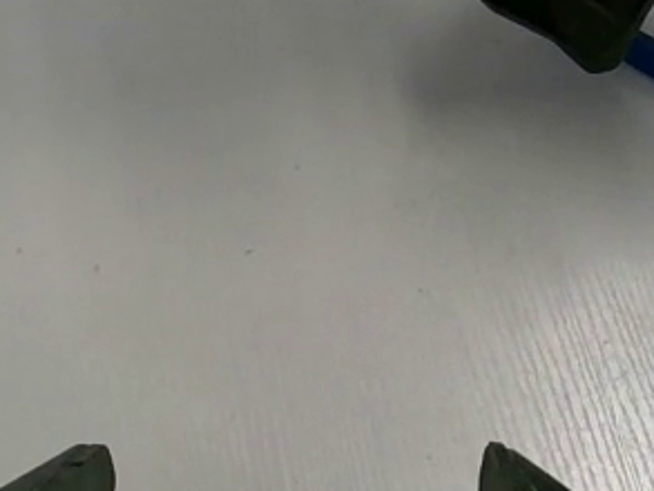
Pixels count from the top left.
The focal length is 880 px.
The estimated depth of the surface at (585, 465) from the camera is 303 mm.
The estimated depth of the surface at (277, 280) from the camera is 352 mm.
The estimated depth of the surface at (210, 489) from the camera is 322 mm.
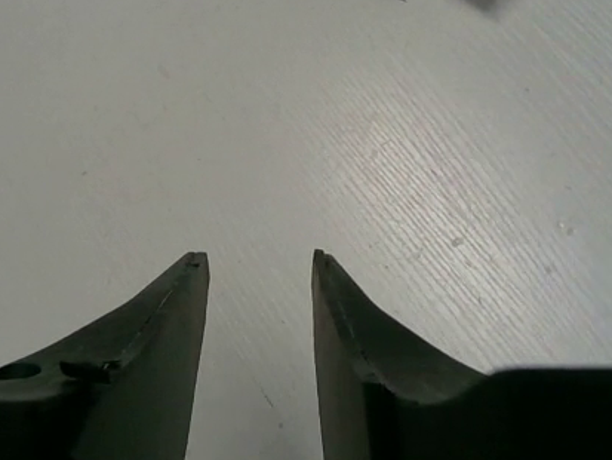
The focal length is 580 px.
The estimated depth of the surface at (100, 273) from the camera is 332 mm.
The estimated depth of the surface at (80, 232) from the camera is 338 mm.
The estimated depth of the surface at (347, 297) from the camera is 113 mm.
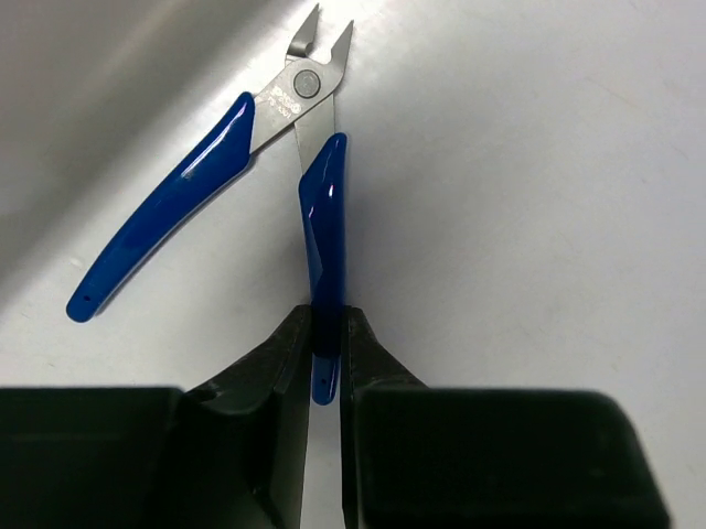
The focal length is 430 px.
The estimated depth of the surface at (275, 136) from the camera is 131 mm.
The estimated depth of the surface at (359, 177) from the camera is 137 mm.
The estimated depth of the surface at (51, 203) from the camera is 133 mm.
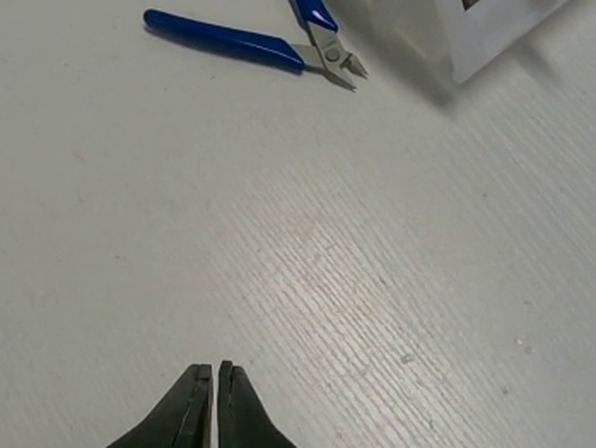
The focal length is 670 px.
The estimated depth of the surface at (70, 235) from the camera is 338 mm.
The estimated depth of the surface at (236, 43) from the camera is 367 mm.
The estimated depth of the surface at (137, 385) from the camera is 310 mm.
